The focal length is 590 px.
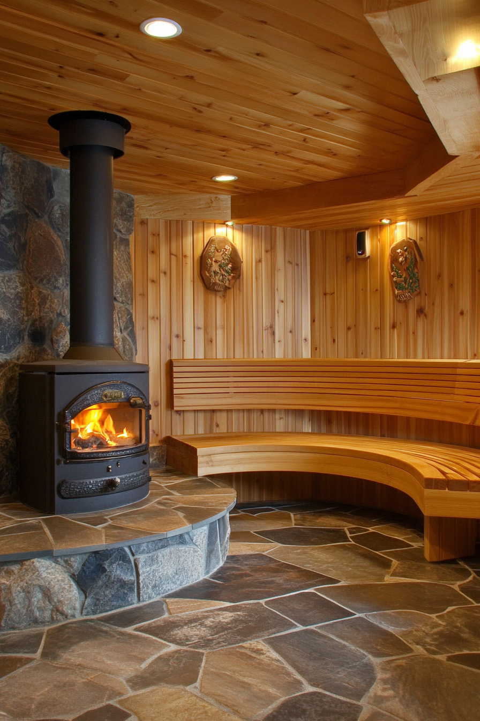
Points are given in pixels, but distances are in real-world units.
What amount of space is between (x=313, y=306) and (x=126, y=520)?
3017 millimetres

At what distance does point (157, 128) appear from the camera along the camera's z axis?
3.56 meters

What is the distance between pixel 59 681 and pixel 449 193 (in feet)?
12.6

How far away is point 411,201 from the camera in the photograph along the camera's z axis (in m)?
4.50

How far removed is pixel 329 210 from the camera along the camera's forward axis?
475 centimetres

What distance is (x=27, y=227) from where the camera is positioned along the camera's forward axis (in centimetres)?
401

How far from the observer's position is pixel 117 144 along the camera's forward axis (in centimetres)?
354

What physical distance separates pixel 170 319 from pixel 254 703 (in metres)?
3.40

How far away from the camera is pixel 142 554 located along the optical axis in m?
2.99

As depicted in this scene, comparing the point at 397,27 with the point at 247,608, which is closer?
the point at 397,27

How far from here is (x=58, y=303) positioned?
4203mm

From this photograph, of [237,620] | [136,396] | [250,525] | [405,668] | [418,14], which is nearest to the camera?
[418,14]

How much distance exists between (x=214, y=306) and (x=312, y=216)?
113 cm

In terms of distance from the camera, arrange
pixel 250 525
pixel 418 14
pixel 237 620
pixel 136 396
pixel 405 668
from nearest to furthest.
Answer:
pixel 418 14 < pixel 405 668 < pixel 237 620 < pixel 136 396 < pixel 250 525

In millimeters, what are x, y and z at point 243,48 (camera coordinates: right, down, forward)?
(16, -1415, 2670)

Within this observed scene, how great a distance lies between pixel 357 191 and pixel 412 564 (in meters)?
2.70

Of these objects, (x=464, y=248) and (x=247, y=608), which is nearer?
(x=247, y=608)

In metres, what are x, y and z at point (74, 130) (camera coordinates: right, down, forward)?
(-0.97, -1.35, 3.46)

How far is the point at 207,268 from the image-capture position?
200 inches

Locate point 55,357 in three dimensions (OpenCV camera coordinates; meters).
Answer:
(-1.32, -0.02, 4.20)

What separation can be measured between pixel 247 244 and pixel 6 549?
11.2ft

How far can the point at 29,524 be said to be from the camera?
3.13 metres
